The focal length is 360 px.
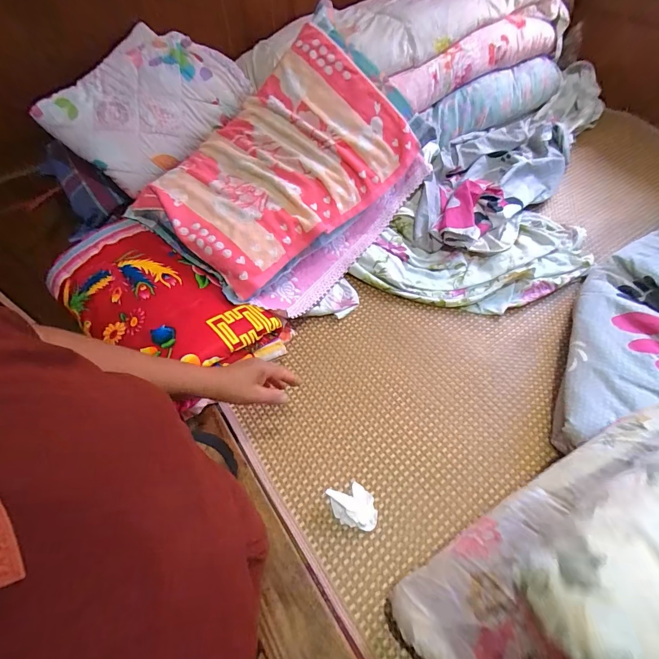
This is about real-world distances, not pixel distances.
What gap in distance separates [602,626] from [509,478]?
17.51 inches

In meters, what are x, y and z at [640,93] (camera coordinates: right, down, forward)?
(1.101, -0.837, 1.290)

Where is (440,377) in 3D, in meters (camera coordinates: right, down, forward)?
(0.235, 0.102, 0.766)

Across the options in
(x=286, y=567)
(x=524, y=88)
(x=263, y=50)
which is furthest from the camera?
(x=524, y=88)

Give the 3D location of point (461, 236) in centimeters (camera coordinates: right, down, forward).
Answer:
(33.5, -23.5, 92.1)

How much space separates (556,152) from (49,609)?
1408 millimetres

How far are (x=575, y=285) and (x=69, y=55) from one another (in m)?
1.447

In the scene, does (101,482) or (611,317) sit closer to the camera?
(101,482)

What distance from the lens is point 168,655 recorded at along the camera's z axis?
0.201 meters

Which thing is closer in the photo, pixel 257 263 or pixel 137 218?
pixel 257 263

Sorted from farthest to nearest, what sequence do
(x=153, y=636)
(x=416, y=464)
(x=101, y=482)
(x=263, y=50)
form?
(x=263, y=50) > (x=416, y=464) > (x=101, y=482) > (x=153, y=636)

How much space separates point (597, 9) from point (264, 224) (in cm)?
135.1

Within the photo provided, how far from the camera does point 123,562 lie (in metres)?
0.207

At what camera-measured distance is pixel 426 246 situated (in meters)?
0.944

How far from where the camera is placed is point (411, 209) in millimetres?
1007

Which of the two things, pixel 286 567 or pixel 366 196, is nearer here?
pixel 286 567

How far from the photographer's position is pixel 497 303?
2.826ft

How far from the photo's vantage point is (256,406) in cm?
73.6

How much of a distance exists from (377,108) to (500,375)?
654 millimetres

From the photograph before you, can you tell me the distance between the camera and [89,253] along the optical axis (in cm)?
76.8

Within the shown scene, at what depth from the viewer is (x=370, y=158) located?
2.674 feet

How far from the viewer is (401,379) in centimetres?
76.7

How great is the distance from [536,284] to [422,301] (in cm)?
27.9
